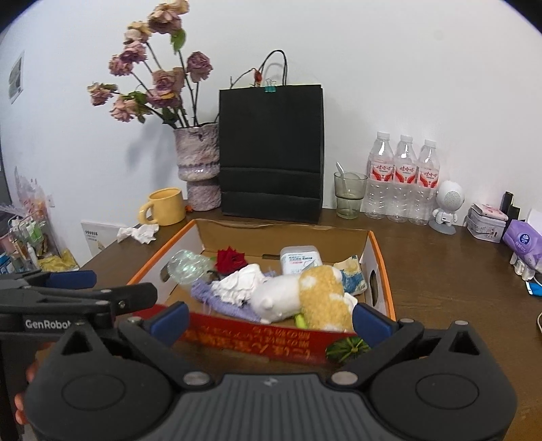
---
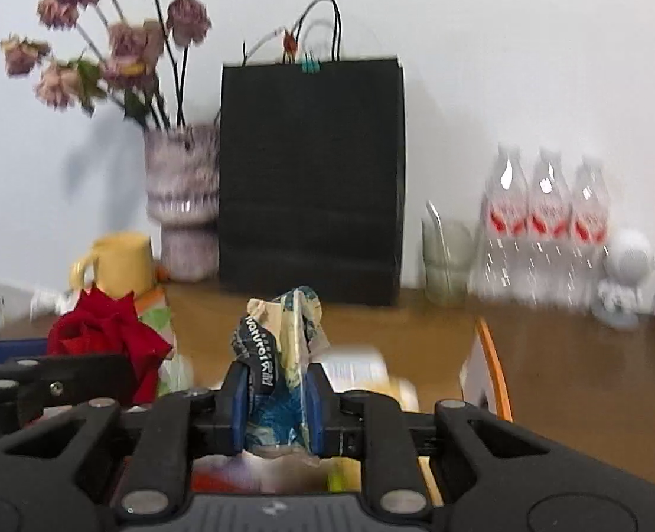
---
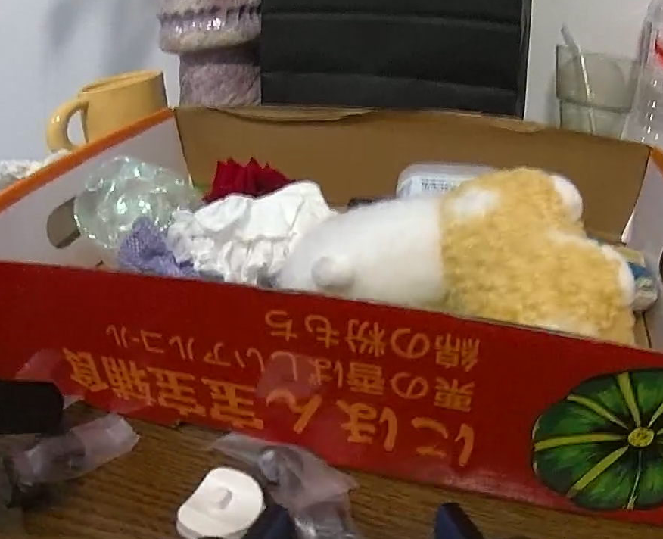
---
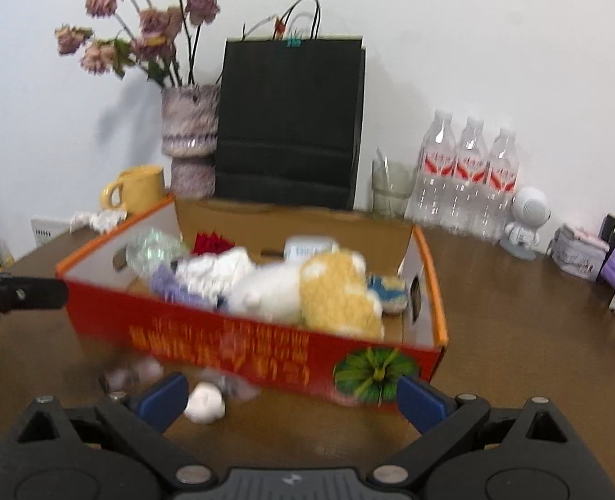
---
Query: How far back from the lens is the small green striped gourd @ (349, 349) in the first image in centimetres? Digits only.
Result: 24.3
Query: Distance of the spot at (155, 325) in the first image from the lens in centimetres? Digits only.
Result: 9.6
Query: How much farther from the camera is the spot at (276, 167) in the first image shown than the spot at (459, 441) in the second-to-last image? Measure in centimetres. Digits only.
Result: 41.3
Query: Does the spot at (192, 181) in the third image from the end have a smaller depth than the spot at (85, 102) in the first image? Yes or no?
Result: yes
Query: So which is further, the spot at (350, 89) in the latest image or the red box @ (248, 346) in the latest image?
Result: spot at (350, 89) in the latest image
